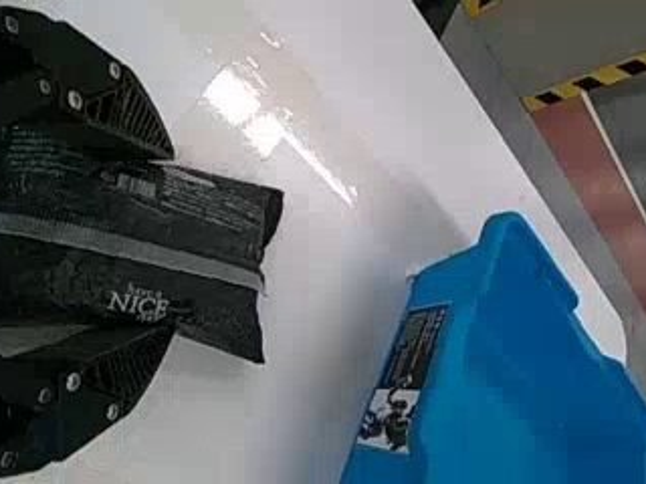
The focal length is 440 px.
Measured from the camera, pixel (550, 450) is 40.7 centimeters away.
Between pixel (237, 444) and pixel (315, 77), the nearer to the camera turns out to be pixel (237, 444).
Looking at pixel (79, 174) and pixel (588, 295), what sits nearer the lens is pixel (79, 174).
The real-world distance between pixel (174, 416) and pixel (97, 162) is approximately 11.6 centimeters.
